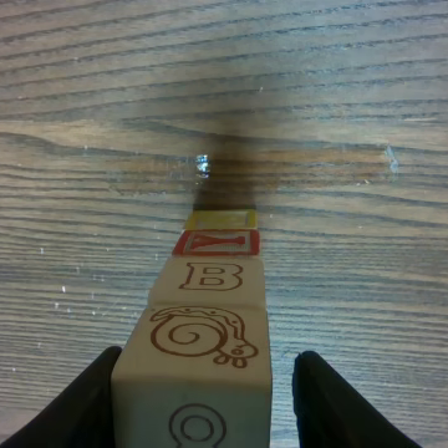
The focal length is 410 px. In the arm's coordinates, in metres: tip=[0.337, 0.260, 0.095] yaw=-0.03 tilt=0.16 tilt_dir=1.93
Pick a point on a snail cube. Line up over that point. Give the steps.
Snail cube: at (193, 373)
Spot straight below the gripper: (220, 370)
Offset right in the picture ≈ -0.004 m
Offset up in the picture ≈ 0.012 m
Picture right, in the arm's axes = (cos(yaw), sin(yaw)) = (cos(-0.03), sin(-0.03)) = (1.000, -0.030)
Picture up, in the arm's axes = (-sin(yaw), cos(yaw)) = (0.030, 1.000)
Move = offset right × picture right + offset up × picture up = -0.004 × (1.000, -0.030) + 0.012 × (0.030, 1.000) = (-0.004, 0.012) m
Target = tip + move = (0.337, 0.260) + (-0.004, 0.012) = (0.333, 0.272) m
Length of the move = √((-0.004)² + 0.012²) = 0.013 m
Lined up before the move (within 0.02 m)? 0.013 < 0.02, so yes
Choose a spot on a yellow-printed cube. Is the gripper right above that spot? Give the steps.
Yellow-printed cube: at (207, 219)
Spot straight below the gripper: (220, 370)
Offset right in the picture ≈ -0.012 m
Offset up in the picture ≈ 0.013 m
Picture right, in the arm's axes = (cos(yaw), sin(yaw)) = (cos(-0.03), sin(-0.03)) = (1.000, -0.030)
Picture up, in the arm's axes = (-sin(yaw), cos(yaw)) = (0.030, 1.000)
Move = offset right × picture right + offset up × picture up = -0.012 × (1.000, -0.030) + 0.013 × (0.030, 1.000) = (-0.012, 0.013) m
Target = tip + move = (0.337, 0.260) + (-0.012, 0.013) = (0.325, 0.273) m
Length of the move = √((-0.012)² + 0.013²) = 0.018 m
Lined up (within 0.02 m)? 0.018 < 0.02, so yes
